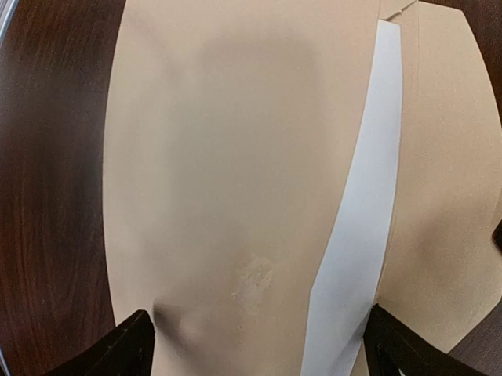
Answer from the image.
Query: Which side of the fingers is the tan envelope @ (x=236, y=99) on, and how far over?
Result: 0.008 m to the left
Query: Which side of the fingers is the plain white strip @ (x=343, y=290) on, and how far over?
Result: 0.031 m to the right
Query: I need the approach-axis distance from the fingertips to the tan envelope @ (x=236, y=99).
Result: approx. 0.022 m
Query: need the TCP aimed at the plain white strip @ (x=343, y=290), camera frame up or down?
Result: up
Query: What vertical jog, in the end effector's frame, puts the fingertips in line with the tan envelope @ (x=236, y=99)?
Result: 0.079 m up
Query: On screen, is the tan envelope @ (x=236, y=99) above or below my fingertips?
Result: above
